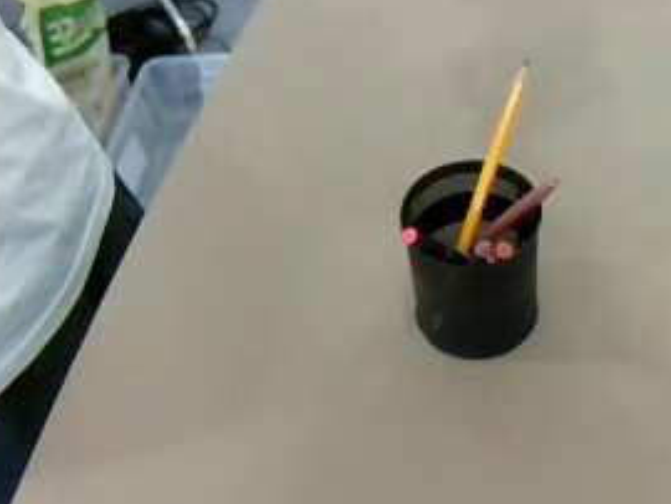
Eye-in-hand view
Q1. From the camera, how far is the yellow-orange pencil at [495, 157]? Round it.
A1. ~53 cm

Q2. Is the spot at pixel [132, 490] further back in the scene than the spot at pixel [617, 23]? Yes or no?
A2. no

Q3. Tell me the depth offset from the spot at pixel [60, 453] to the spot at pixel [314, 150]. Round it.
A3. ~13 cm

